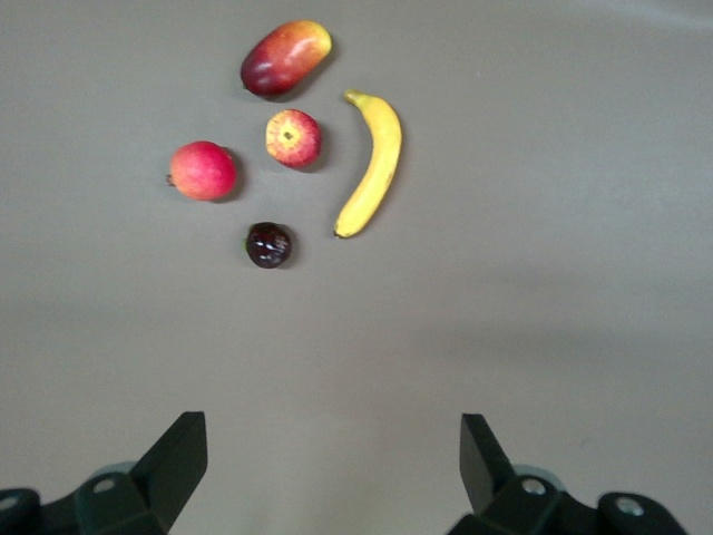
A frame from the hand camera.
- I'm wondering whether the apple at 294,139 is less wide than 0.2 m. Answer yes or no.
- Yes
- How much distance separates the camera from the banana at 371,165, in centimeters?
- 54.9 cm
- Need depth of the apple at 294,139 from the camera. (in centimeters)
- 51.9 cm
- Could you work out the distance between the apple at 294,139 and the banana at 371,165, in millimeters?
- 101 mm
